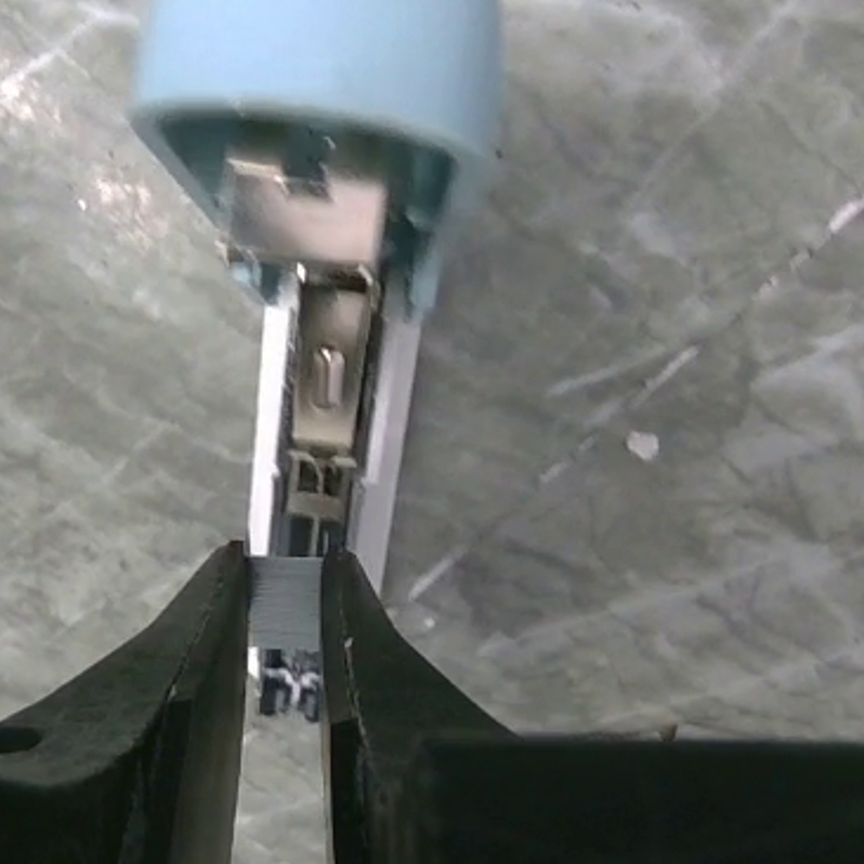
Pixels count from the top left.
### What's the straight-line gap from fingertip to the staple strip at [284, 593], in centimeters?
1.1 centimeters

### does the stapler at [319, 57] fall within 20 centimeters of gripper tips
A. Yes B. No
A

